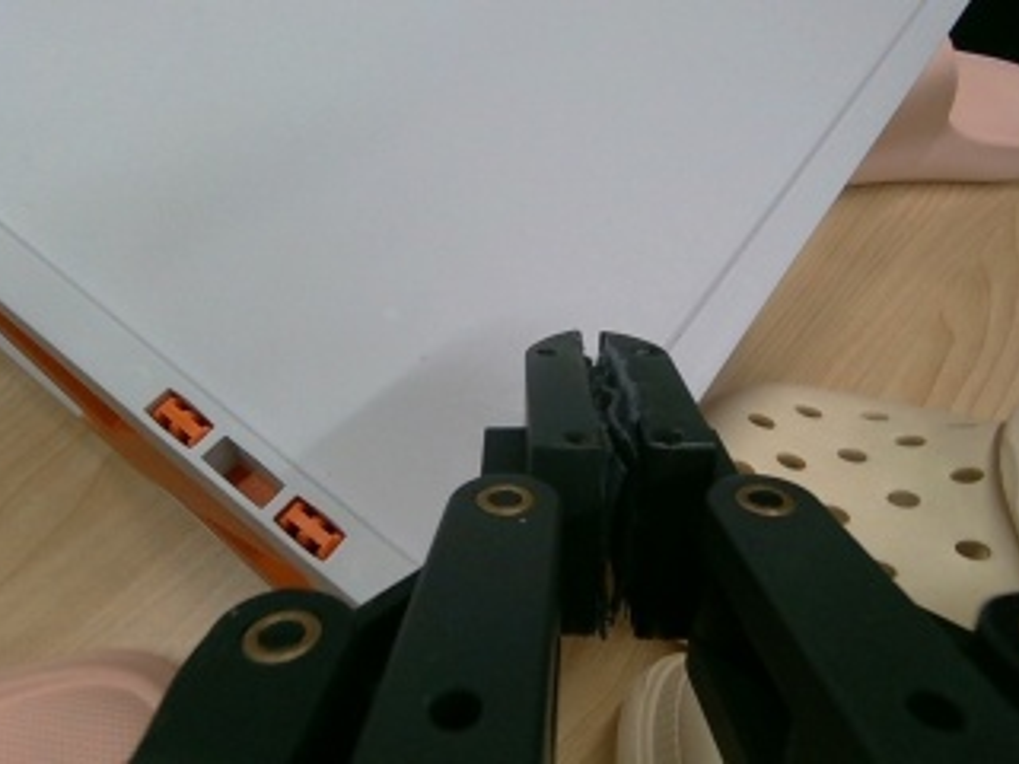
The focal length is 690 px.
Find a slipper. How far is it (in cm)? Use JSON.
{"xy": [979, 125], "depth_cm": 39.0}
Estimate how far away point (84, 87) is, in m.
0.131
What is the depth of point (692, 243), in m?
0.138
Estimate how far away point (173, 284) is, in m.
0.117
